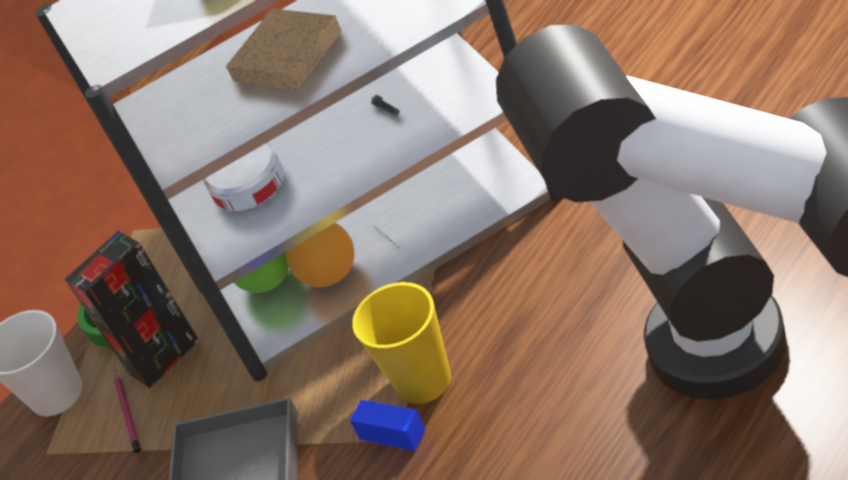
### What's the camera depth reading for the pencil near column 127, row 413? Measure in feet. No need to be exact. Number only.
6

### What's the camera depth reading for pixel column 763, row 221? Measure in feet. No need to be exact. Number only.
5

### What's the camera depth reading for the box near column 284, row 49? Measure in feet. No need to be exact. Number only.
5

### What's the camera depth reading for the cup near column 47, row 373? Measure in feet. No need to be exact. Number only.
6

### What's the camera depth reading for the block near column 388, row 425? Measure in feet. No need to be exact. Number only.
5

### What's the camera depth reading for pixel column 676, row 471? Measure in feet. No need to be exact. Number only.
5

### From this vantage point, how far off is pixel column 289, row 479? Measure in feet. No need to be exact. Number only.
5

